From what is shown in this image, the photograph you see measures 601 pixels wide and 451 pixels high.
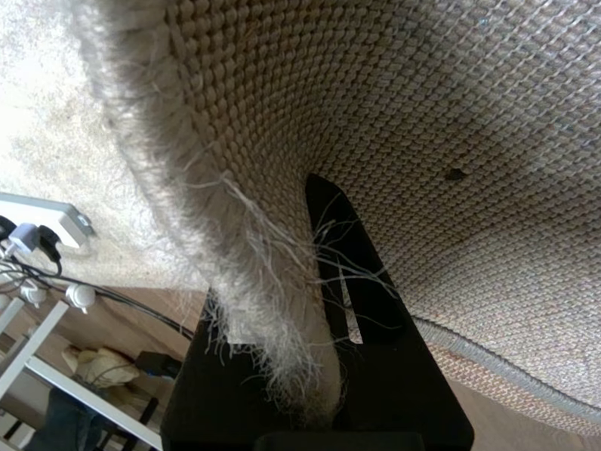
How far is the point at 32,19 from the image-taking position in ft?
1.181

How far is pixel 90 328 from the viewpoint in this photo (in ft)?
3.912

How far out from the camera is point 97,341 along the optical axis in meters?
1.273

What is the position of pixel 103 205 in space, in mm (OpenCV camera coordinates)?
(-240, -25, 575)

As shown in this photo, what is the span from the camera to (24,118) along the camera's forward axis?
0.484 meters

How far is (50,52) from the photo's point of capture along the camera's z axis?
0.384 metres

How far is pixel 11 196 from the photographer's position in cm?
65.0

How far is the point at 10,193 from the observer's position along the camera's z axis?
2.160 ft

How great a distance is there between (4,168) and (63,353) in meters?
1.069

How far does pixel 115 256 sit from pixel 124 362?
0.633 metres

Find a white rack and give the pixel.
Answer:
(16, 368)

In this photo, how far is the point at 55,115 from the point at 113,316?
0.665 m

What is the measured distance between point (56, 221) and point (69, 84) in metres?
0.258

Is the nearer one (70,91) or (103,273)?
(70,91)

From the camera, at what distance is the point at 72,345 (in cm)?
147.1

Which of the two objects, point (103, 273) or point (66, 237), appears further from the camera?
point (103, 273)

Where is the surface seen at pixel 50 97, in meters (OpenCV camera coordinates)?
(-0.234, -0.120, 0.436)

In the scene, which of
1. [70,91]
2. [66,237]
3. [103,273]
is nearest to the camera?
[70,91]
